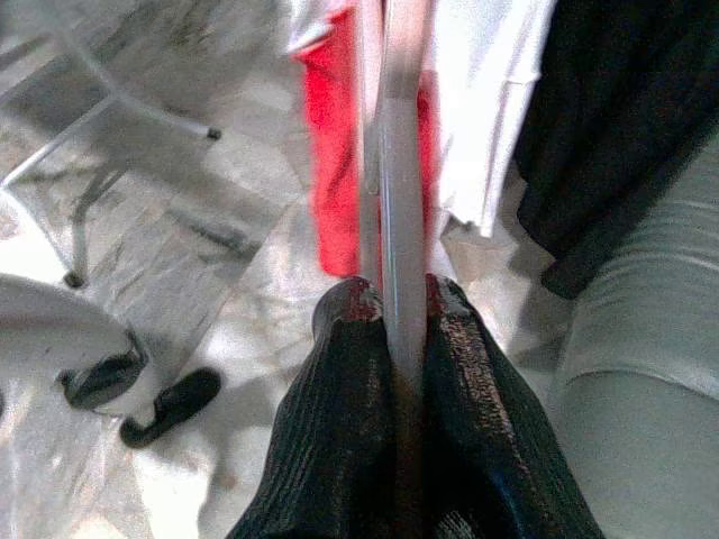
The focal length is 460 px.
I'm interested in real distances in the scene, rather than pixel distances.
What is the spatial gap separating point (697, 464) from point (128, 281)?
970mm

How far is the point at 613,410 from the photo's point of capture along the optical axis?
44.0cm

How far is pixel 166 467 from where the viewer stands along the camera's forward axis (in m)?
0.780

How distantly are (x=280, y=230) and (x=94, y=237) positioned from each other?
413 millimetres

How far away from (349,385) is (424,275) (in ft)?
0.074

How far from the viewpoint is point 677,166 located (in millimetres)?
481

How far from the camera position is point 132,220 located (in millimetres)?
1027

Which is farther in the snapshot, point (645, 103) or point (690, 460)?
point (645, 103)

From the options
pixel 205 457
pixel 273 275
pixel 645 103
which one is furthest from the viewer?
pixel 273 275

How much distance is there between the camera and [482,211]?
2.092 ft

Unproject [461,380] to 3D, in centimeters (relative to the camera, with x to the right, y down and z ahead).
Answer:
(1.4, 1.6, 6.3)

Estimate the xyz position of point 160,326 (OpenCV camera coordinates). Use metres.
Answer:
(-0.395, 0.121, 0.904)

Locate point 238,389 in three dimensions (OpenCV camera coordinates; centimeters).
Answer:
(-22.1, 22.9, 84.0)

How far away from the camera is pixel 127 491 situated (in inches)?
30.12

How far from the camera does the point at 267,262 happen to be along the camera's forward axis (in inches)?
38.28

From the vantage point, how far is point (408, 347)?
0.069 meters

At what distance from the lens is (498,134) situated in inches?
20.78

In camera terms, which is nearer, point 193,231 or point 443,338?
point 443,338

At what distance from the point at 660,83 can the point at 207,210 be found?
34.46 inches

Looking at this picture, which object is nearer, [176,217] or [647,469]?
[647,469]

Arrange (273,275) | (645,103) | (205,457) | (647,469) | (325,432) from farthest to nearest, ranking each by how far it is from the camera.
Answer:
(273,275)
(205,457)
(645,103)
(647,469)
(325,432)

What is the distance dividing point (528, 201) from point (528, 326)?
30.6 centimetres

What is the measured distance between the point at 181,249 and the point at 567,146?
78.1 cm
